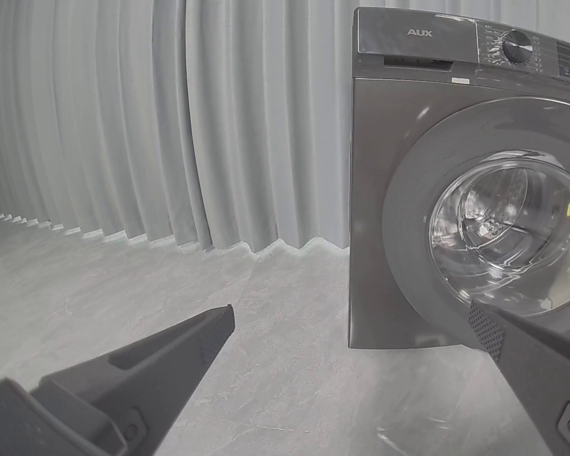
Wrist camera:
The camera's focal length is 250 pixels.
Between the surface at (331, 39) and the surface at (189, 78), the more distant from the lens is the surface at (189, 78).
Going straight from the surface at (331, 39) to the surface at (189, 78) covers 56.6 centimetres.
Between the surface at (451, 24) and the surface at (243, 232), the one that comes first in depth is the surface at (451, 24).
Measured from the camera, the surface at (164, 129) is 101.1 centimetres away.
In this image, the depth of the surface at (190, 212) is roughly 121.6 centimetres.
